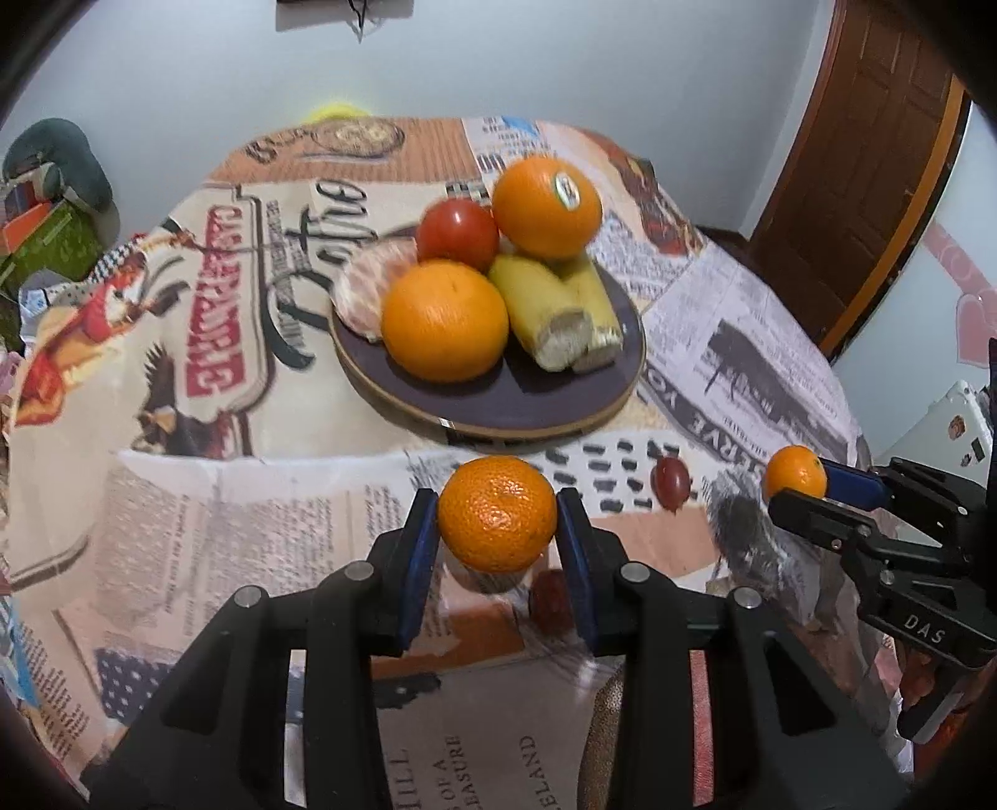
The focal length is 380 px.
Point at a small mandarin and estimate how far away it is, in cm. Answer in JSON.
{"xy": [497, 512], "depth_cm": 10.0}
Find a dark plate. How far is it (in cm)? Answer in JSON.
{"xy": [529, 399], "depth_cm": 19.8}
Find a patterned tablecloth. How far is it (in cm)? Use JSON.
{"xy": [250, 512], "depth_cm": 14.0}
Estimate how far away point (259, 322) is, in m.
0.196
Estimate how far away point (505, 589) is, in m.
0.143
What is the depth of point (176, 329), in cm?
17.7
